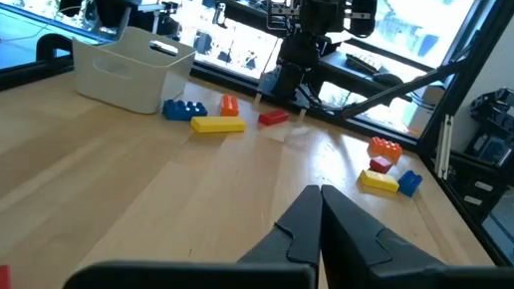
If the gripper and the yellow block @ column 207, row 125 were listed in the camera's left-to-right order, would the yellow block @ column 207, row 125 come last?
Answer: No.
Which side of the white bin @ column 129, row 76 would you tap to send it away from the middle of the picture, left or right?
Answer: Right.
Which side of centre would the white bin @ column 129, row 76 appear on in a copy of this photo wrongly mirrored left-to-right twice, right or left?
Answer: Left.
